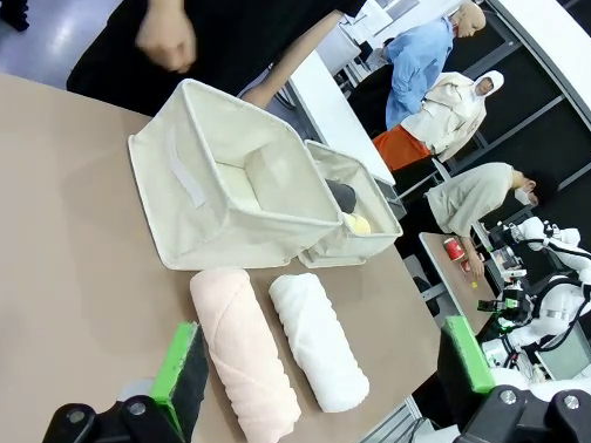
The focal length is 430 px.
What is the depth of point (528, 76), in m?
3.77
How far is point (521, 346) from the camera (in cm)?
196.6
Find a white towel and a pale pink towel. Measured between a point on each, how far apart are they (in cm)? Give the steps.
White towel: pixel (319, 343), depth ≈ 57.7 cm
Pale pink towel: pixel (243, 352), depth ≈ 45.2 cm
Offset across the image ≈ 9.0 cm
Depth offset = 57.7 - 45.2 = 12.5 cm
Total distance = √(offset across the image² + depth offset²) = √(9.0² + 12.5²) = 15.4 cm
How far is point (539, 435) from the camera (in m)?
0.08
